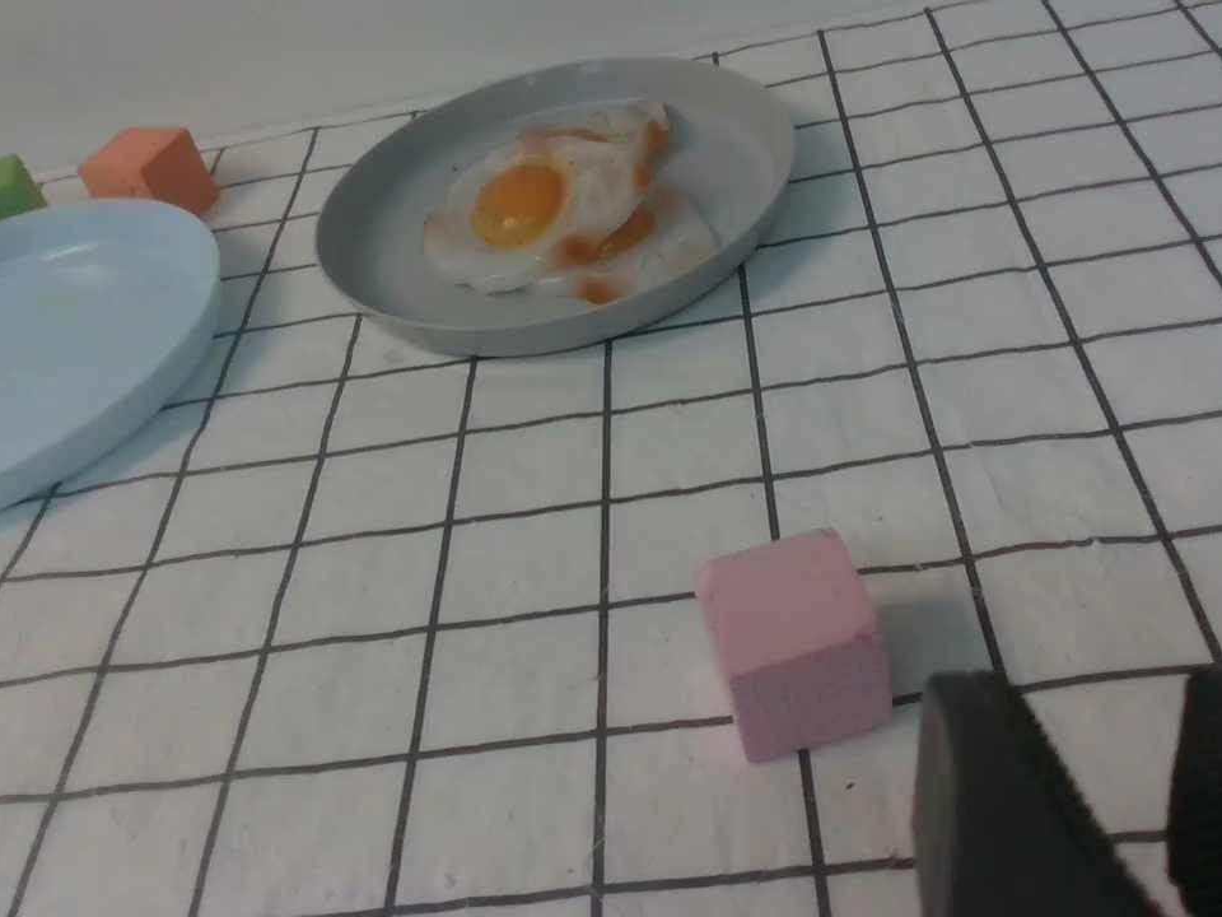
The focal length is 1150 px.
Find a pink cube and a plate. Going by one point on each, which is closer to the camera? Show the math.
Pink cube: at (791, 619), depth: about 25.4 cm
Plate: at (728, 157), depth: about 45.5 cm
Comparison: 25.4 < 45.5
Answer: pink cube
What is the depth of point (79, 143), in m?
0.58
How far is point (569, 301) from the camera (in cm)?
41.2
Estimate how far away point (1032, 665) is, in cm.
27.4
